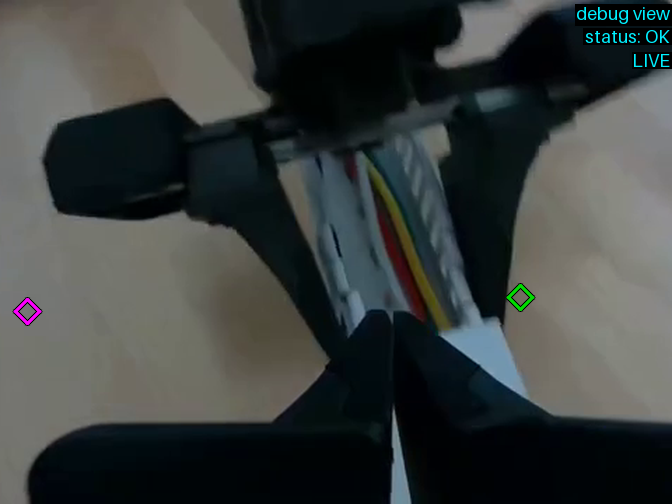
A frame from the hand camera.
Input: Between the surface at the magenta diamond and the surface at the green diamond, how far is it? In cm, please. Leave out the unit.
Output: 22.9
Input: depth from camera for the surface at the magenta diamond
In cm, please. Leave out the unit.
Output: 21.4
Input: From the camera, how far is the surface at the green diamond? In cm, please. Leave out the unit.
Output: 20.6
